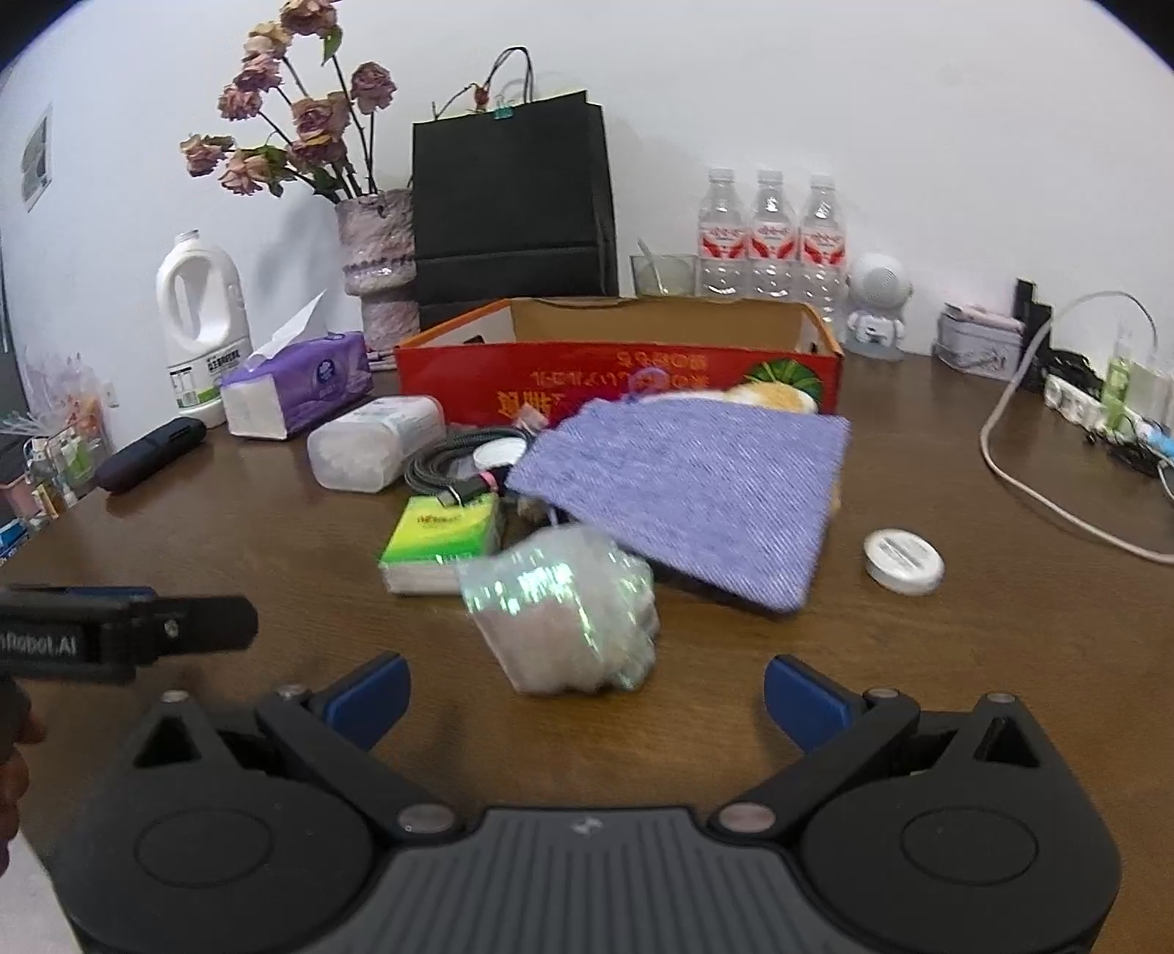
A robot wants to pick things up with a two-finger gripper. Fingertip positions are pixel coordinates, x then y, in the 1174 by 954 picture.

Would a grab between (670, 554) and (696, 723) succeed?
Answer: No

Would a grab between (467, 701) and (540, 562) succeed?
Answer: Yes

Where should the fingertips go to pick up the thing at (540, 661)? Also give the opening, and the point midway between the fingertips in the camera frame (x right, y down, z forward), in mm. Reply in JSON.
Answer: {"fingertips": [[453, 609], [677, 623]], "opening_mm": 83, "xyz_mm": [-11, 32, 194]}

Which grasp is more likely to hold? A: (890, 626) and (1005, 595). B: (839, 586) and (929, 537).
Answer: B

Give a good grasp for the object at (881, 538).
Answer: [[843, 550], [957, 587]]

